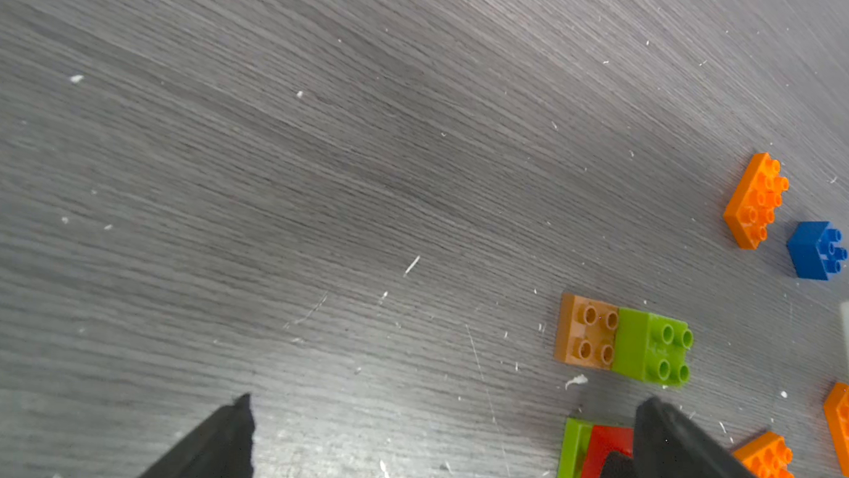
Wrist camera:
Q1. What would you say the width of the green square brick located at (x=654, y=339) is?
[1] 11.0 cm
[2] 19.1 cm
[3] 6.4 cm
[4] 3.7 cm
A1. 4

Q2. Which is farther out, the green square brick located at (x=654, y=339) or the blue brick located at (x=815, y=251)?
[1] the blue brick
[2] the green square brick
A2. 1

